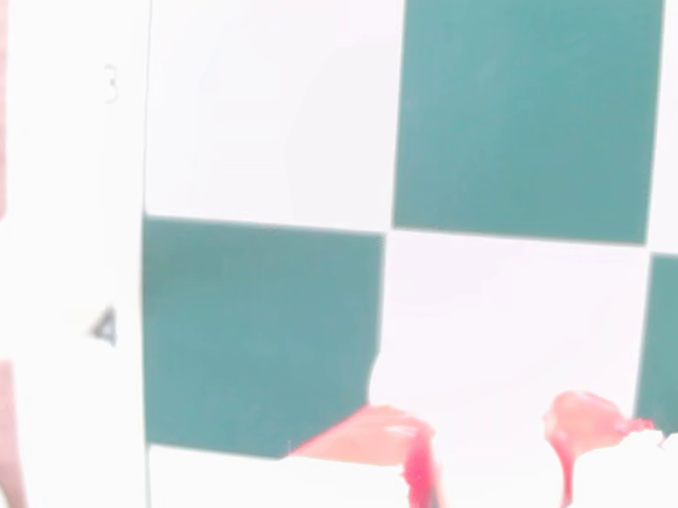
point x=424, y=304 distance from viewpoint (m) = 0.165
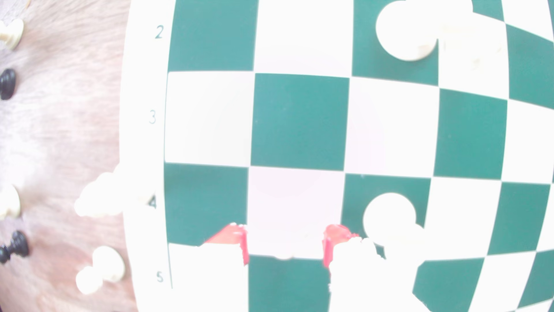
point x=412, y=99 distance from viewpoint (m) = 0.135
